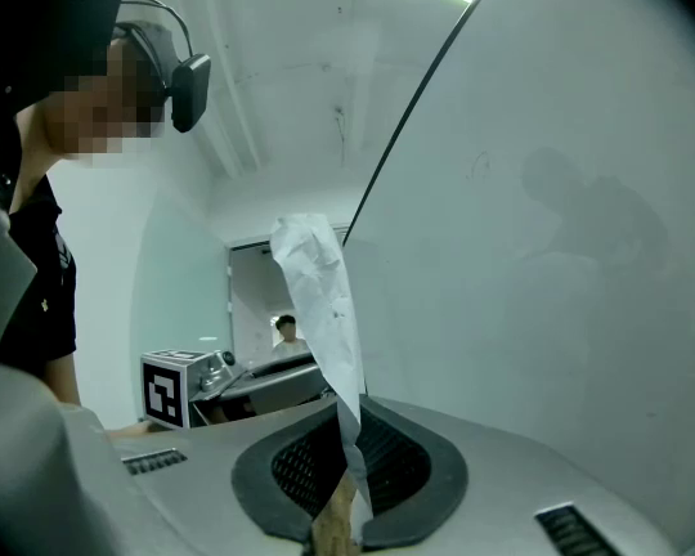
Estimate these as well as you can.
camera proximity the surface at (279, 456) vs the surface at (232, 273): the surface at (279, 456)
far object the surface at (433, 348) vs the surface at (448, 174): the surface at (433, 348)
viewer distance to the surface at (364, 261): 65.4 cm
